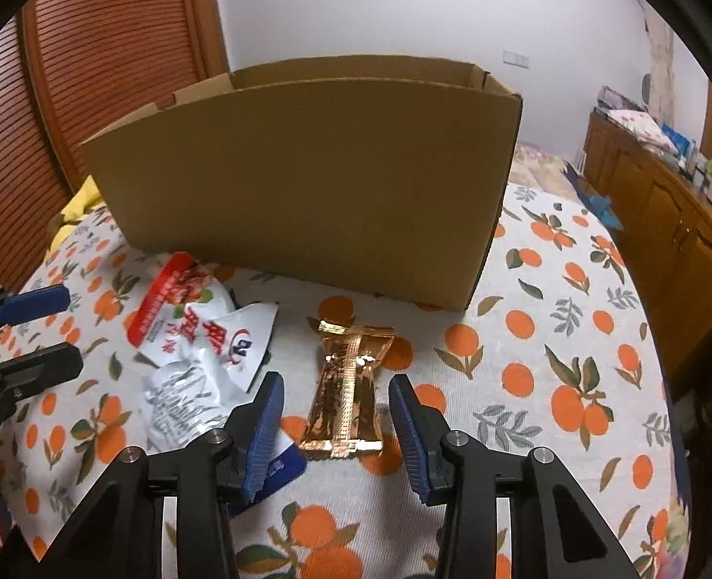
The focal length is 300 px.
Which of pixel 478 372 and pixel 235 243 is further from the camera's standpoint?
pixel 235 243

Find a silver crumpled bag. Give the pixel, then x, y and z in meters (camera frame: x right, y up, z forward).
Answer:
(183,403), at (-0.083, -0.055, 0.120)

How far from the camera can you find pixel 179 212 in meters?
0.17

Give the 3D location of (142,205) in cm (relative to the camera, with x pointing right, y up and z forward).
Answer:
(-15.9, 6.6, 17.8)

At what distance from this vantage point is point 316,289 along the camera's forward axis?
0.19m

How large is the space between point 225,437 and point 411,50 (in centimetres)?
206.7

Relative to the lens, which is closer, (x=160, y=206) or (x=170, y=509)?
(x=170, y=509)

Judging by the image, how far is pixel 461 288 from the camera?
0.15m

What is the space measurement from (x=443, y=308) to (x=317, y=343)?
0.08 metres

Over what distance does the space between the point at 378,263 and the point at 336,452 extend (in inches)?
3.83

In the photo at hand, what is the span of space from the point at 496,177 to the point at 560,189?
107.0 centimetres

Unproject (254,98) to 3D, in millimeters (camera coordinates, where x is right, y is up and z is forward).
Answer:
(-41, 81, 103)

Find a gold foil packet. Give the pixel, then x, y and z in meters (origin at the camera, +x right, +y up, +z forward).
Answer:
(348, 393), at (-0.003, -0.046, 0.128)

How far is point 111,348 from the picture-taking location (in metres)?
0.16

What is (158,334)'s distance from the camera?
142 millimetres

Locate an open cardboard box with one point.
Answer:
[314,184]

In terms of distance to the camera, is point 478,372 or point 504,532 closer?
point 504,532

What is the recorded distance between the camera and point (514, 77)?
1.34 metres

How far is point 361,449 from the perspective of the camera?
11.6cm

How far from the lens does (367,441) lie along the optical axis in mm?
118
